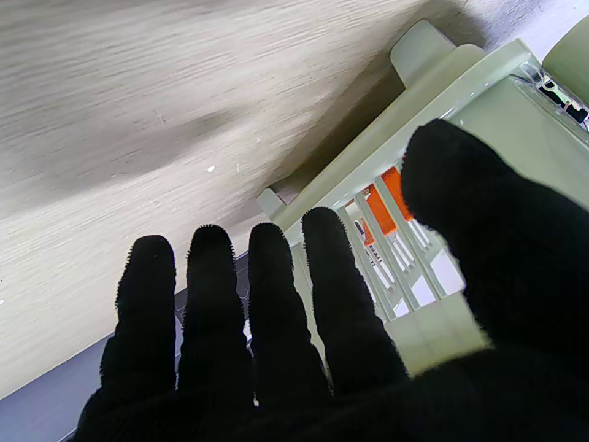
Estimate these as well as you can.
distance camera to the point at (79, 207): 16 cm
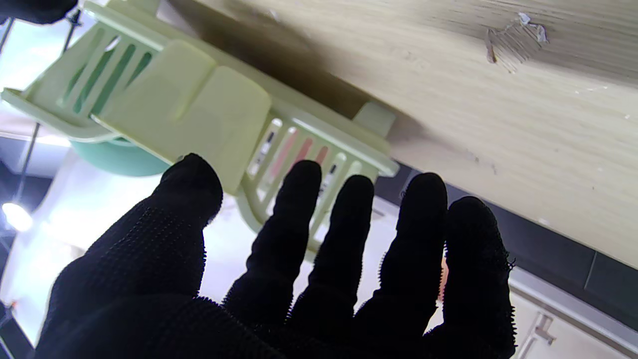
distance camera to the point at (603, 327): 48 cm
